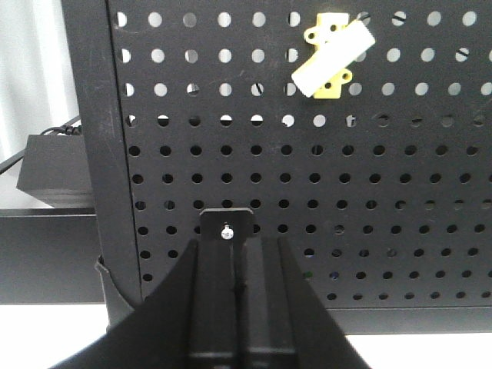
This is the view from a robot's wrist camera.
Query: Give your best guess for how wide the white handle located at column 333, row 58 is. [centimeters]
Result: That'd be about 1.4 cm.
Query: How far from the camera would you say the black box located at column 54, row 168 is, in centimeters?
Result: The black box located at column 54, row 168 sits about 25.3 cm away.
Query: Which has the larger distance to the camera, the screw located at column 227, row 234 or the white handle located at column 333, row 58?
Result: The farther one is the screw.
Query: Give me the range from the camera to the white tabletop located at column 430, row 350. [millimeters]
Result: That's 235 mm.
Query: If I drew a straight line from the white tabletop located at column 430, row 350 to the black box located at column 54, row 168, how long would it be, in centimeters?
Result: Best guess: 26.6 cm.
